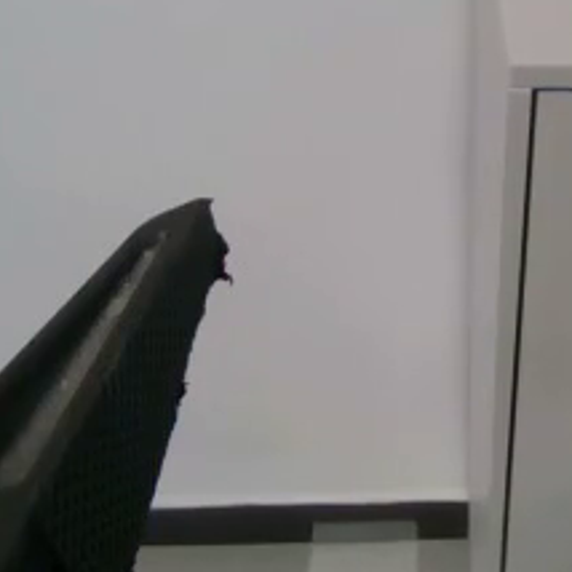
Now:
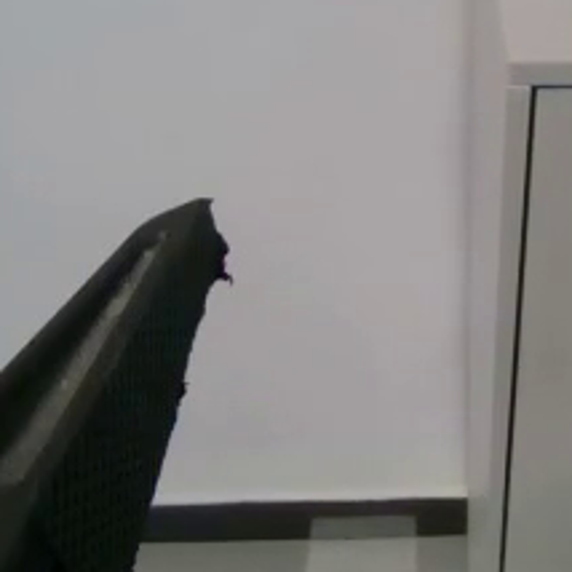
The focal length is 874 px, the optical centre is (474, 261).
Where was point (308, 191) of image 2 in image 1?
[310, 194]
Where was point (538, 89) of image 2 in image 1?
[539, 92]
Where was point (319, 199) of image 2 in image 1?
[321, 202]
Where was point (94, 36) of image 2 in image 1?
[98, 40]
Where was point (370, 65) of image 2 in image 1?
[372, 69]
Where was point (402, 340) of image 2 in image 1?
[403, 343]
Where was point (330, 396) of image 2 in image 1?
[331, 399]
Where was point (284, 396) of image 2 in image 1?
[286, 399]
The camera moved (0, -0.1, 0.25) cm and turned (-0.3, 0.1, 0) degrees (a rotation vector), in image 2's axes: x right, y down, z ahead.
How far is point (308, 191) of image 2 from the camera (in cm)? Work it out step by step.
In image 1: (310, 194)
Lens distortion: small
Without the rotation = (310, 194) rotated by (0.3, -0.1, 0) degrees = (308, 189)
Shift in y = 189 - 191 = -2 px, too small to triangulate
Depth by eye ~ 55.1 cm
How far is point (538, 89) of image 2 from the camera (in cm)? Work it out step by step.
In image 1: (539, 92)
Lens distortion: small
Without the rotation = (539, 92) rotated by (0.3, -0.1, 0) degrees = (538, 87)
Shift in y = 87 - 89 = -2 px, too small to triangulate
Depth by eye ~ 26.2 cm
